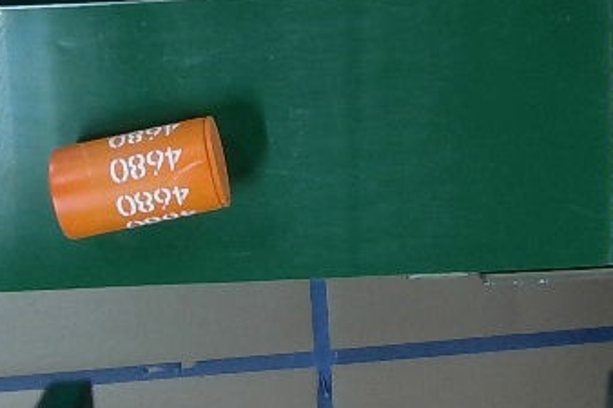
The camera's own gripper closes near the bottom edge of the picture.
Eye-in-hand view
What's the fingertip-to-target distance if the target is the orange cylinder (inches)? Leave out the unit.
10.5
